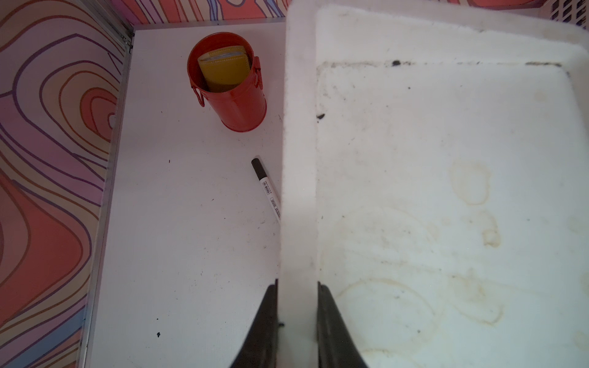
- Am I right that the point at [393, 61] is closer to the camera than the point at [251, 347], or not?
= no
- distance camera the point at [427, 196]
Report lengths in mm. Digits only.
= 117
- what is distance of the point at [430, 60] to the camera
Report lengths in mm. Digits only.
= 130
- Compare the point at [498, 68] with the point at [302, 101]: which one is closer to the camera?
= point at [302, 101]
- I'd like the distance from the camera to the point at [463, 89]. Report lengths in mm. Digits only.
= 129
